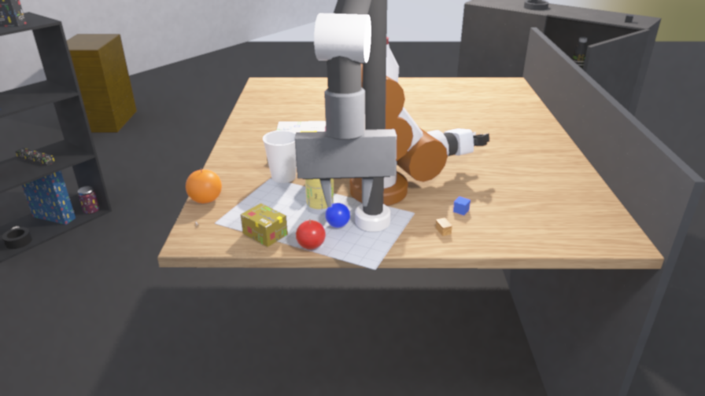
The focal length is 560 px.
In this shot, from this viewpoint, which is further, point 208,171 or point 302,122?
point 302,122

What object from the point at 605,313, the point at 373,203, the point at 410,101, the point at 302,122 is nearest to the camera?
the point at 373,203

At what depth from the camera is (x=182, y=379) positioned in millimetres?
1927

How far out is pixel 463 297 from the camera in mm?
2292

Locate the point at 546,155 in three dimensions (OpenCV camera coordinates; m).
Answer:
(0.547, -0.119, 1.568)

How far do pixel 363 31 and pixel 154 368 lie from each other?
5.459 feet

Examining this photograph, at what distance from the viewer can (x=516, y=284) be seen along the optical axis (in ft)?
7.319

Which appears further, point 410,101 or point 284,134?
point 410,101

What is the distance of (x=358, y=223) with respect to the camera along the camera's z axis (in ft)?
4.093

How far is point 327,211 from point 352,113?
495 millimetres

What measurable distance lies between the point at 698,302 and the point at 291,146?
73.72 inches

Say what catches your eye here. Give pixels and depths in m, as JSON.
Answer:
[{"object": "cup", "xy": [281, 155], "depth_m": 1.383}, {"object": "ball", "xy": [337, 215], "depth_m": 1.222}, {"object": "box", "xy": [263, 224], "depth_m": 1.176}, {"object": "block", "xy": [444, 226], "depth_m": 1.222}]

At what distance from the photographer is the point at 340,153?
804 millimetres

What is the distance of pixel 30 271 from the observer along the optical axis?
2.445 m

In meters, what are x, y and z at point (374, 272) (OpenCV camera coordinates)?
(0.098, 0.326, 2.435)

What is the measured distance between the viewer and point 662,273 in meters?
1.167

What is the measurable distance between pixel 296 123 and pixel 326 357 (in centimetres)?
85.9

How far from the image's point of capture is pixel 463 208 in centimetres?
129.3
